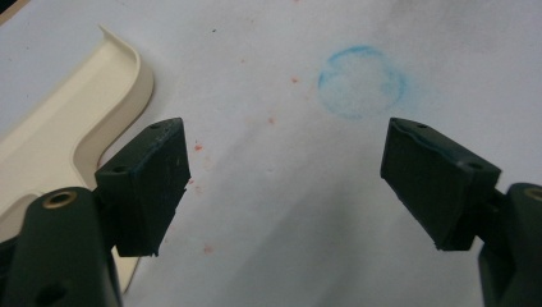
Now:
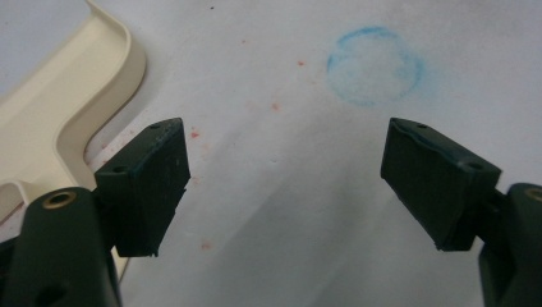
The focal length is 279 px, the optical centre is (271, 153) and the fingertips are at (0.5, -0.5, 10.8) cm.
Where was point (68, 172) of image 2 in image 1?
[83, 183]
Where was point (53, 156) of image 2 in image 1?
[70, 169]
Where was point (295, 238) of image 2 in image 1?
[290, 241]
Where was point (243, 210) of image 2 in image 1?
[242, 216]
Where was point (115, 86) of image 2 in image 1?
[126, 104]
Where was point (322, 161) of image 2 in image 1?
[314, 170]
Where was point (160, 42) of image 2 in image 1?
[166, 63]
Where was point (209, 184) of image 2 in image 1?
[211, 193]
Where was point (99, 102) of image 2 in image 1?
[111, 119]
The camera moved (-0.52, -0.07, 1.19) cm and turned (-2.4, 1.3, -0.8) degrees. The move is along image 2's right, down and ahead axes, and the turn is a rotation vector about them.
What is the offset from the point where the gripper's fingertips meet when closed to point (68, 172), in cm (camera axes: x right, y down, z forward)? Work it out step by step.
Same point in image 1: (83, 183)
Lens distortion: small
With the camera's turn undone = (83, 183) rotated by (2.4, -1.3, 0.8) degrees = (74, 169)
Disparity in x = 74 - 68 = 6 px, too small to triangulate
Depth ~ 13.3 cm
Right of the camera = (x - centre x) * depth / focal length = (68 - 271) * 13.3 / 279 = -9.7 cm
Down from the camera = (y - centre y) * depth / focal length = (172 - 153) * 13.3 / 279 = 0.9 cm
Offset = (right, down, depth) - fingertips = (-9.7, 0.9, 13.3) - (0.5, -0.5, 10.8) = (-10.2, 1.4, 2.5) cm
Between the fingers? no
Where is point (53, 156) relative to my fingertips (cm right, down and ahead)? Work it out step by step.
Same point in image 1: (70, 169)
Lens distortion: small
With the camera's turn undone = (70, 169) rotated by (2.4, -1.3, 0.8) degrees = (60, 155)
Disparity in x = 60 - 53 = 7 px, too small to triangulate
Depth ~ 17.0 cm
Right of the camera ~ -13.5 cm
Down from the camera ~ 0.2 cm
Offset = (right, down, depth) - fingertips = (-13.5, 0.2, 17.0) - (0.5, -0.5, 10.8) = (-14.0, 0.7, 6.2) cm
Between the fingers? no
